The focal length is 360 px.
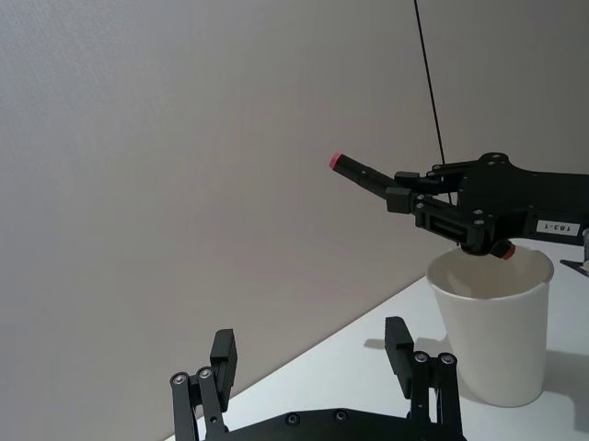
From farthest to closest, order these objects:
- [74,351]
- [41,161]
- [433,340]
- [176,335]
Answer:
[433,340] → [176,335] → [74,351] → [41,161]

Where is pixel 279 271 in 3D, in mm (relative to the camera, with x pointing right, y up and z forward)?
(-18, -60, 392)

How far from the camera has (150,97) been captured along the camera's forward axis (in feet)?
1.03

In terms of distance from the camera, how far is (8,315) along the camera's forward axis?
0.28 metres

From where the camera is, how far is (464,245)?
227 millimetres

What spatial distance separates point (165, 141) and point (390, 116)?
0.869 feet

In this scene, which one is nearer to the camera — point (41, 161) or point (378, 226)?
point (41, 161)

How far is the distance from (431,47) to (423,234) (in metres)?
0.24

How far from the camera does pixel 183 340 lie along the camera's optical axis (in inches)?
13.77

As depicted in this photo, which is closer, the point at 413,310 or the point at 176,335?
the point at 176,335

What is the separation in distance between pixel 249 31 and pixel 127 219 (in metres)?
0.21

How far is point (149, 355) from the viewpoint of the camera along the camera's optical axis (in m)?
0.34

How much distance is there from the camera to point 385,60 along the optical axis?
0.42 meters

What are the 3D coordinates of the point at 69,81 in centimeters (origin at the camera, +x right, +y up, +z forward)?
(-17.9, 10.6, 28.4)

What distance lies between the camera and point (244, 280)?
0.37m

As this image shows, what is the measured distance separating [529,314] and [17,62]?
414 millimetres

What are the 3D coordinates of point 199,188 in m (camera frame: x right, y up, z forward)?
(-0.091, 0.025, 0.342)

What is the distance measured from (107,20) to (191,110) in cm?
9.4

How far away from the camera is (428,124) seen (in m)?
0.47

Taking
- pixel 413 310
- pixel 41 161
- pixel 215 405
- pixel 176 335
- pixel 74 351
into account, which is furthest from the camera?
pixel 413 310

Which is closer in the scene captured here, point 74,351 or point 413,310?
point 74,351

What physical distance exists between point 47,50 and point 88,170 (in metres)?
0.09

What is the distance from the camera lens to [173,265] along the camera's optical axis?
1.109 feet
